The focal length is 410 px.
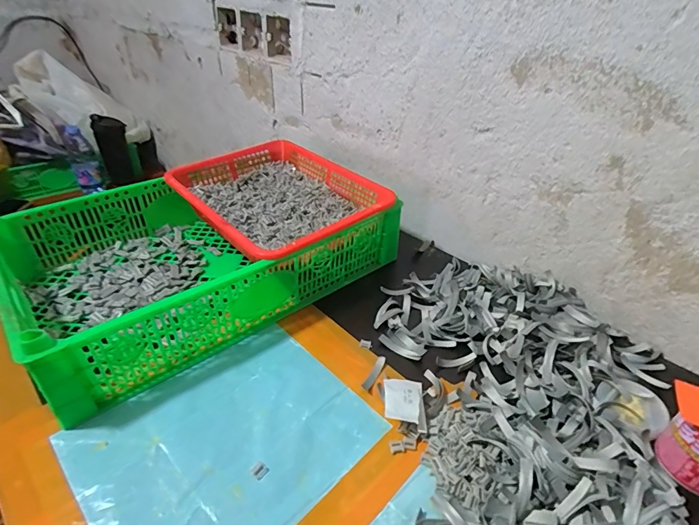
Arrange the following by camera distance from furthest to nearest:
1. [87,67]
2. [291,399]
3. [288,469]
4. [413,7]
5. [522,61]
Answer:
[87,67], [413,7], [522,61], [291,399], [288,469]

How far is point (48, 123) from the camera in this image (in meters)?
1.150

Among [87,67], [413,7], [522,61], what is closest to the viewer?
[522,61]

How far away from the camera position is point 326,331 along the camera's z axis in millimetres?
515

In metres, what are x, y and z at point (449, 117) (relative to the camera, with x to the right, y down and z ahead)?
(0.142, -0.205, 0.584)

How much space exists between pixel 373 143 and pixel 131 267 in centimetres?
42.6

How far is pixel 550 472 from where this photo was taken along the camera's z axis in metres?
0.351

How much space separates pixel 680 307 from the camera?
46.9cm

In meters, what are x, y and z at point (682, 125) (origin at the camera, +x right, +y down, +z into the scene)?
(0.330, -0.135, 0.407)

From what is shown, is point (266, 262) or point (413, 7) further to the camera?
point (413, 7)

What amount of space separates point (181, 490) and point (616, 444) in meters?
0.391

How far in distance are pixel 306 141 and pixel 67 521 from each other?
68.7cm

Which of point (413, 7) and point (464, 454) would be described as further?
point (413, 7)

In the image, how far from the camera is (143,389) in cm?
43.4

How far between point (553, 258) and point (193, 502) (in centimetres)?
50.2

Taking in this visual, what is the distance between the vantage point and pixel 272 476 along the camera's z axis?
0.363 metres

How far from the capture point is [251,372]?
45.3cm

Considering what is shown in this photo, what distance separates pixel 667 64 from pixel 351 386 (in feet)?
1.471

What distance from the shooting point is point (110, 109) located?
4.269 ft

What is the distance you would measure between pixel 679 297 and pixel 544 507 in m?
0.299

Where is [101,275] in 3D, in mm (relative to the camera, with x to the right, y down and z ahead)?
(-329, 17, 550)

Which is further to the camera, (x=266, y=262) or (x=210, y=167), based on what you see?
(x=210, y=167)

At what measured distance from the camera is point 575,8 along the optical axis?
43.3cm
